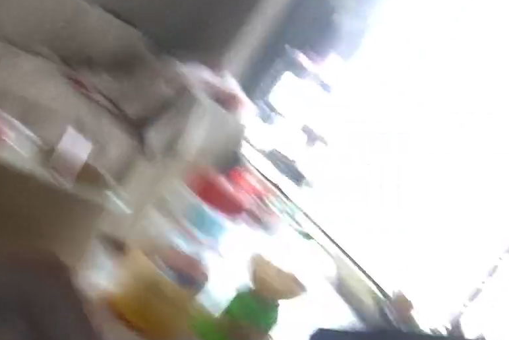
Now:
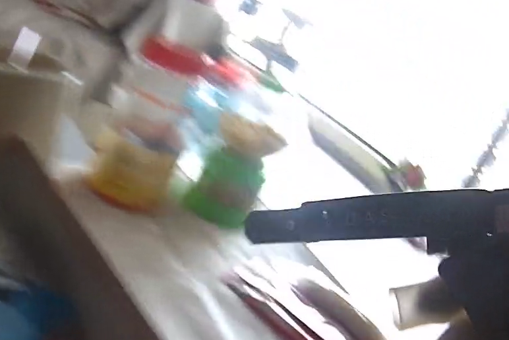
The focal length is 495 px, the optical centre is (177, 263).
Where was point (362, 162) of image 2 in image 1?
[355, 287]
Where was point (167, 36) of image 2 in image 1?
[189, 140]
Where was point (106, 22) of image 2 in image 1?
[133, 113]
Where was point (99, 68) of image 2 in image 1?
[117, 158]
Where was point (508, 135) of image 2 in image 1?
[497, 271]
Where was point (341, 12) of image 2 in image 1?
[357, 136]
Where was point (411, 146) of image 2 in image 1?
[405, 277]
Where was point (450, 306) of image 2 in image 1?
out of view
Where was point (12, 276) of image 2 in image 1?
out of view
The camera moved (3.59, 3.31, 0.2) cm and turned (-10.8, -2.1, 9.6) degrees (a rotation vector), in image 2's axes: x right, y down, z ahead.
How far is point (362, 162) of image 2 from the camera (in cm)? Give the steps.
In image 1: (355, 287)
Lens distortion: too large to triangulate
Depth: about 288.2 cm
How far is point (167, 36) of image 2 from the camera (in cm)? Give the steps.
In image 1: (189, 140)
Lens distortion: too large to triangulate
Depth: about 147.4 cm
